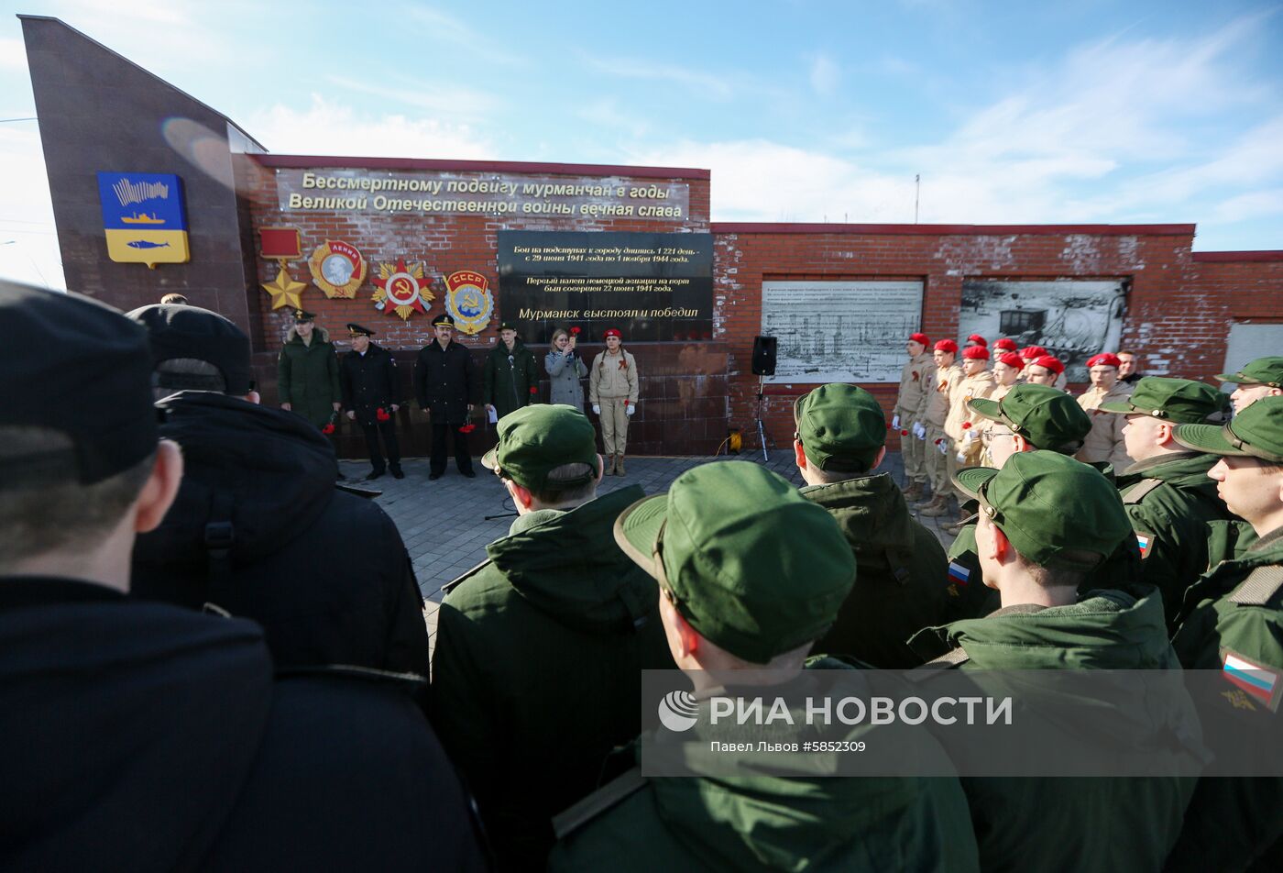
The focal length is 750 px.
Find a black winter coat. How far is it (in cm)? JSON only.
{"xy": [282, 541], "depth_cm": 136.4}
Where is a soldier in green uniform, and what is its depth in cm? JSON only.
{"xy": [868, 528], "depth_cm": 180.9}
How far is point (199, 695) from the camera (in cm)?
94.8
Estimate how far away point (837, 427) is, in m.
1.955
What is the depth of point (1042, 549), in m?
1.540
